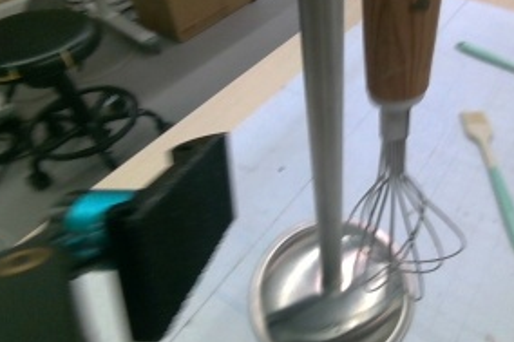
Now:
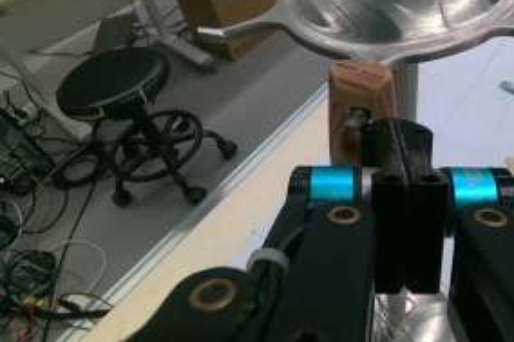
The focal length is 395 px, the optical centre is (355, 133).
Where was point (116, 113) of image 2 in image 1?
[33, 78]
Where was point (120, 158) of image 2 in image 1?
[40, 136]
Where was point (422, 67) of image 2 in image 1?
hidden
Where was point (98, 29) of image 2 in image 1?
[27, 2]
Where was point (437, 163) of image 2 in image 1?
hidden
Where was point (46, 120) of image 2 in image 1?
out of view
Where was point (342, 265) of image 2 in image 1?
on the gripper
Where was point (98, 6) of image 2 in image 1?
out of view
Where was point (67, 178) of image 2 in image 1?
out of view
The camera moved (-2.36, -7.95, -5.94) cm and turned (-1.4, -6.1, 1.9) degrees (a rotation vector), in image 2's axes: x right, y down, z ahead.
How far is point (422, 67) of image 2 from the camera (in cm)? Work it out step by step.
In image 1: hidden, so can't triangulate
Depth by eye ≈ 71.3 cm
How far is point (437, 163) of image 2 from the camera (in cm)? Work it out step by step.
In image 1: hidden, so can't triangulate
Depth by eye ≈ 56.4 cm
